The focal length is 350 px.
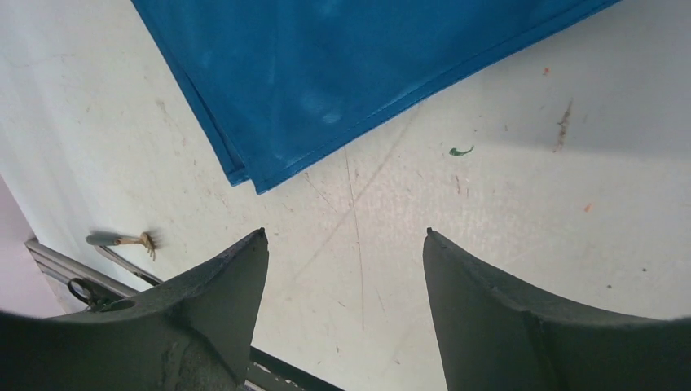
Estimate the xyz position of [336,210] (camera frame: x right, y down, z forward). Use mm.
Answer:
(-8, 10, 238)

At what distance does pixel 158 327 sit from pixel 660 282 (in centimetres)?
20.1

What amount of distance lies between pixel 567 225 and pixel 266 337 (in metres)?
0.307

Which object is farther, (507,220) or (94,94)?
(94,94)

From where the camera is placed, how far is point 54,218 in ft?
1.775

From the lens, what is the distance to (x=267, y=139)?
0.767 feet

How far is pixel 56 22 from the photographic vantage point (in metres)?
0.305

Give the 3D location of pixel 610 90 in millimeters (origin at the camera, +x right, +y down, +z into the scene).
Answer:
(104, -41, 137)

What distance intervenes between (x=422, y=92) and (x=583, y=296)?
0.133 metres

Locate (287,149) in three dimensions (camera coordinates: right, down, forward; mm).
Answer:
(-40, -30, 229)

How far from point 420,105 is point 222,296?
132 mm

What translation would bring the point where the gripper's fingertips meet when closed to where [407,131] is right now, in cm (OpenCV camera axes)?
(3.3, -5.1, 3.8)

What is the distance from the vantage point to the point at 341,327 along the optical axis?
295mm

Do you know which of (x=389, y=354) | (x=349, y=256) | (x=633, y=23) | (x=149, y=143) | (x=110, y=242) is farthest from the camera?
(x=110, y=242)

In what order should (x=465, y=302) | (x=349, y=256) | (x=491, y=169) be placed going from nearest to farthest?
(x=465, y=302) < (x=491, y=169) < (x=349, y=256)

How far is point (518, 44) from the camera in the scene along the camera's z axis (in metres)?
0.142

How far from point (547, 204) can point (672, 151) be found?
0.049 metres

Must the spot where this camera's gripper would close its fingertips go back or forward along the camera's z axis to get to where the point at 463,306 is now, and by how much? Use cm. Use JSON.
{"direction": "back", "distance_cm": 5.2}

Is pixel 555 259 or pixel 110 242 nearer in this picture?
pixel 555 259

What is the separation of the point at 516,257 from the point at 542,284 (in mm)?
20

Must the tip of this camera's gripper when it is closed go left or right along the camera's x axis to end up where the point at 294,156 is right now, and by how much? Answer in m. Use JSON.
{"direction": "left", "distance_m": 0.033}

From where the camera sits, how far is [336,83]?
19.1 cm

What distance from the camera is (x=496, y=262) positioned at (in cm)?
19.5

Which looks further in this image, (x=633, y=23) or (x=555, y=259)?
(x=555, y=259)

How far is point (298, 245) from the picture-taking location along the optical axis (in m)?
0.274

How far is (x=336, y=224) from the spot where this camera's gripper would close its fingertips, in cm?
9.5

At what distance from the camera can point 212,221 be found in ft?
1.050
